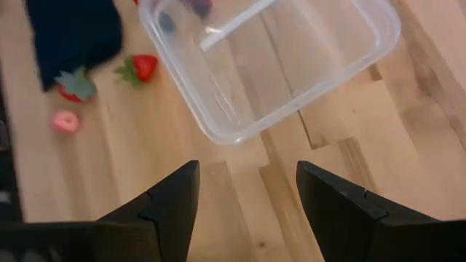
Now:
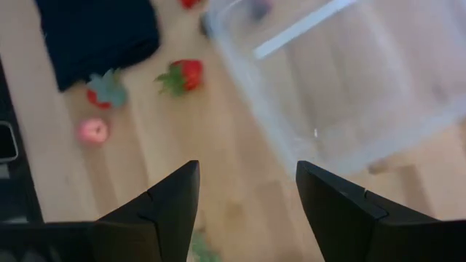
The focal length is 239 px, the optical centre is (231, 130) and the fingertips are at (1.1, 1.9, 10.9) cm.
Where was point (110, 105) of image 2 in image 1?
[80, 98]
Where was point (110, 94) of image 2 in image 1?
[79, 88]
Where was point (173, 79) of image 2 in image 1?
[130, 73]
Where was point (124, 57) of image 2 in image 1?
[91, 56]
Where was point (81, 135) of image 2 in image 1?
[55, 125]
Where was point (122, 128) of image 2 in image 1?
[91, 119]
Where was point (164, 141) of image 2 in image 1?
[124, 129]
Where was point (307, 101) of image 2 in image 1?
[251, 83]
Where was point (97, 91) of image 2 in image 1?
[66, 84]
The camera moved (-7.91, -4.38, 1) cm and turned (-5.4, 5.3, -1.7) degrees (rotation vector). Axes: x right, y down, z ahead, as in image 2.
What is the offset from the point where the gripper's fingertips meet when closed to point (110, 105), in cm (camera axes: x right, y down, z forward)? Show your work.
In image 1: (80, 98)
Lens distortion: small
Corrected for the turn = (80, 98) rotated by (5.4, -5.3, 1.7) degrees = (45, 66)
Shift in x = 45 − 110 = -65 px
Pixels from centre = 45 − 231 = -186 px
Depth = (focal length × move right − pixels from centre × move ahead) / shift = (239 × (-7.91) − (-186) × 1) / (-65) = (-1890.49 − (-186)) / (-65) = -1704.49 / (-65) = 26.2 cm
Right of the camera = (x − centre x) × depth / focal length = (110 − 231) × 26.2 / 239 = -13.3 cm
Down from the camera = (y − centre y) × depth / focal length = (105 − 130) × 26.2 / 239 = -2.7 cm
Offset = (right, down, depth) − fingertips = (-13.3, -2.7, 26.2) − (1.1, 1.9, 10.9) = (-14.4, -4.6, 15.3) cm
If I closed now, would that point be between the fingertips? no
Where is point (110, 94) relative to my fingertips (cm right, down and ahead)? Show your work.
In image 1: (79, 88)
Lens distortion: small
Corrected for the turn = (79, 88) rotated by (5.4, -5.3, 1.7) degrees = (44, 55)
Shift in x = 44 − 110 = -66 px
Pixels from centre = 44 − 231 = -187 px
Depth = (focal length × move right − pixels from centre × move ahead) / shift = (239 × (-7.91) − (-187) × 1) / (-66) = (-1890.49 − (-187)) / (-66) = -1703.49 / (-66) = 25.8 cm
Right of the camera ≈ -13.2 cm
Down from the camera ≈ -4.0 cm
Offset = (right, down, depth) − fingertips = (-13.2, -4.0, 25.8) − (1.1, 1.9, 10.9) = (-14.3, -5.9, 14.9) cm
If I closed now, would that point be between the fingertips? no
